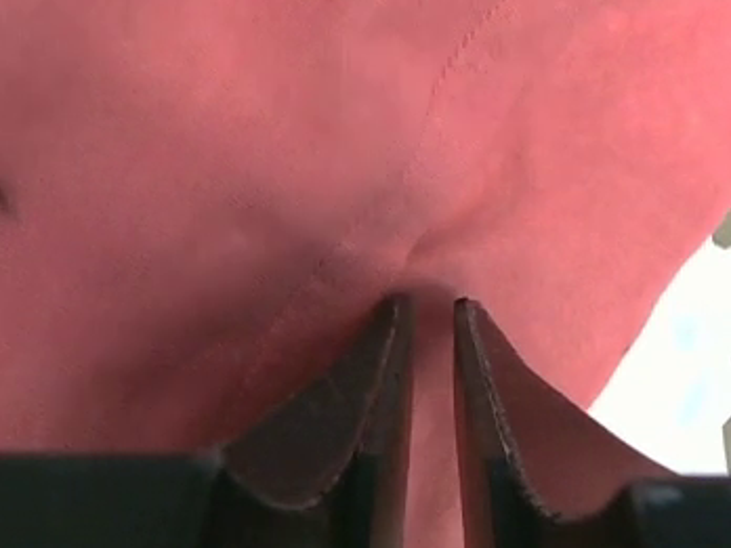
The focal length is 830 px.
> What distance separates the spot at [150, 152] from the camera in cm?
12.3
> What distance separates the spot at [385, 483] from the camera in cm?
9.8
> What distance separates the spot at [719, 213] from the camera in cm?
16.5
> What distance separates the spot at [360, 282] from the camera in cm?
14.6
> What distance separates the spot at [618, 206] from the camera in cm?
15.6
> What distance separates the spot at [635, 89] from the camera in cm?
15.0
